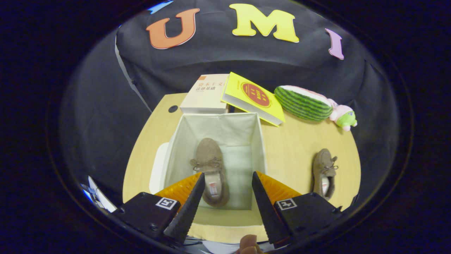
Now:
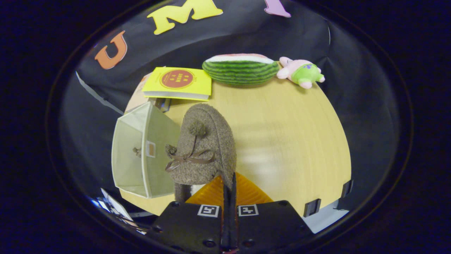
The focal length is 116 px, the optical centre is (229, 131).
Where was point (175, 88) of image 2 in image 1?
[259, 105]
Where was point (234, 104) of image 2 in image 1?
[301, 135]
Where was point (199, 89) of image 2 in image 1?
[277, 113]
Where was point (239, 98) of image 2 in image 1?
[304, 131]
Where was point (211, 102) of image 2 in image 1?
[281, 129]
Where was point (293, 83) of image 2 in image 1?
[335, 125]
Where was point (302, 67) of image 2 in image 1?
[347, 113]
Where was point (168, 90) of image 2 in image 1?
[255, 105]
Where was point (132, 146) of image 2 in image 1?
[187, 156]
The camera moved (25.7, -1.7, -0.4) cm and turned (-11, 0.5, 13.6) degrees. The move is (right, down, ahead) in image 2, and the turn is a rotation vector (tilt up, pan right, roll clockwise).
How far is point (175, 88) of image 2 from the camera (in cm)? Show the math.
Same point in image 1: (259, 105)
Lens distortion: too large to triangulate
Estimated depth: about 35.6 cm
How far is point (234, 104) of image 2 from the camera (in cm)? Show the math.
Same point in image 1: (301, 135)
Lens distortion: too large to triangulate
Estimated depth: about 40.0 cm
